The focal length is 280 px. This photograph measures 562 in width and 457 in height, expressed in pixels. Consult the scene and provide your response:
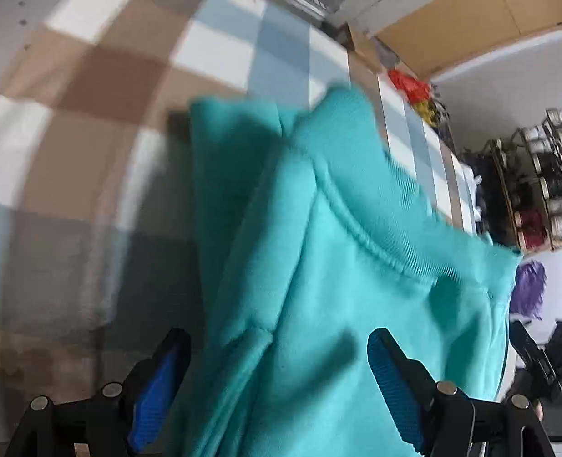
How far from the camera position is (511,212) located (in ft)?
3.248

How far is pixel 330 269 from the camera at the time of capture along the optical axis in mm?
119

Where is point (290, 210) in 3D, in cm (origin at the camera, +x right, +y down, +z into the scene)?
(0.4, -0.7, 10.6)

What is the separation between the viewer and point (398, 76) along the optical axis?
132.2 cm

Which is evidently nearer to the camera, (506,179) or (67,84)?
(67,84)

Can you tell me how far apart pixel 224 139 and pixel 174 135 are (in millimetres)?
34

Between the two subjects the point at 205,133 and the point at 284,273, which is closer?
the point at 284,273

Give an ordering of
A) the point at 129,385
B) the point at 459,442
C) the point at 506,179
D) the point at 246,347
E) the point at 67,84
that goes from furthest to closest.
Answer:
the point at 506,179, the point at 67,84, the point at 246,347, the point at 129,385, the point at 459,442

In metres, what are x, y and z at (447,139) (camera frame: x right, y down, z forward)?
(0.967, -0.548, 1.393)

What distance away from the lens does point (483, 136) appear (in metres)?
1.333

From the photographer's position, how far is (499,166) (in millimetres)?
1054

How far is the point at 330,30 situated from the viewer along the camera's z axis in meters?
0.946

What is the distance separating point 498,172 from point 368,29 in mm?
906

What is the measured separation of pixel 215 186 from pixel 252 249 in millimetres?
49

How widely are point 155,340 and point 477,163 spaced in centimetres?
160.8

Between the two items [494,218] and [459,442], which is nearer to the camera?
[459,442]

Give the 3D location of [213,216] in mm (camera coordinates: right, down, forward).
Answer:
(-31, -6, 129)

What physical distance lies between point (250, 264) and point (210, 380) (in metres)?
0.042

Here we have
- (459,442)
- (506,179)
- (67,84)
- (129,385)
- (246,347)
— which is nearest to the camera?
(459,442)

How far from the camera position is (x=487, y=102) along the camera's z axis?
1.325 metres

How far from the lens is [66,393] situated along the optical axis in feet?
0.268

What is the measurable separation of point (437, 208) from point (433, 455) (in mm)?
379

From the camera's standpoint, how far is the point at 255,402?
0.087 metres
